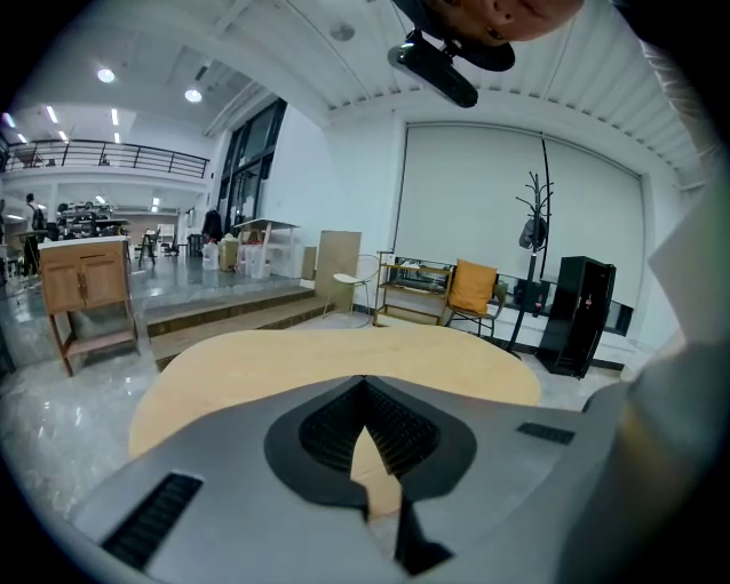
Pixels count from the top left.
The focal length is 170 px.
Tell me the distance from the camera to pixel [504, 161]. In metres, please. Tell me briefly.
1.41 metres, roughly.

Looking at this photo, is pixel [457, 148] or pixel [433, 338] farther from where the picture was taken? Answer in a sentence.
Pixel [457, 148], it's more distant.

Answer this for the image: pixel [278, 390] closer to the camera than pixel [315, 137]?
yes

